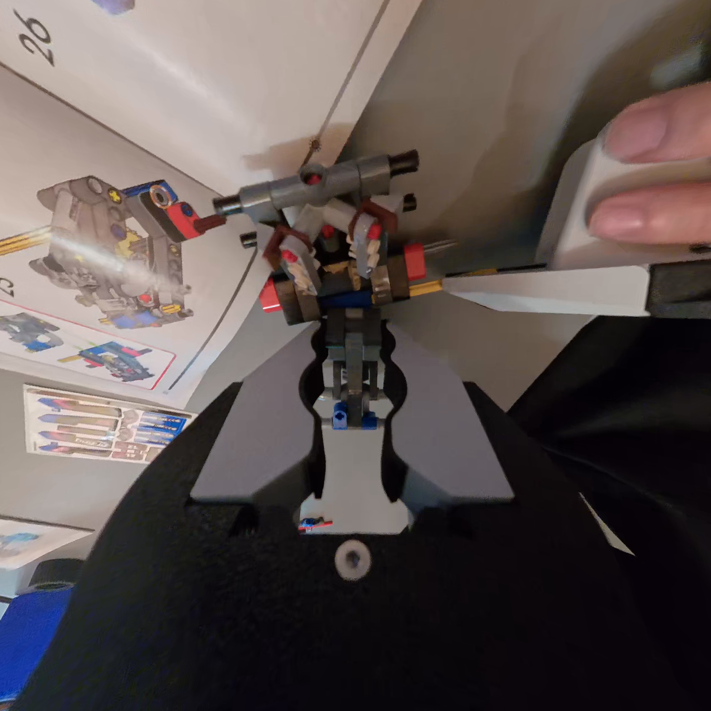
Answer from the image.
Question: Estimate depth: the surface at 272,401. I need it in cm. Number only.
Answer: 8.8

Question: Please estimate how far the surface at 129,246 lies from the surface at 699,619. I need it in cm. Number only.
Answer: 39.3

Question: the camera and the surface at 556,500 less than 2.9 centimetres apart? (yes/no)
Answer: No.

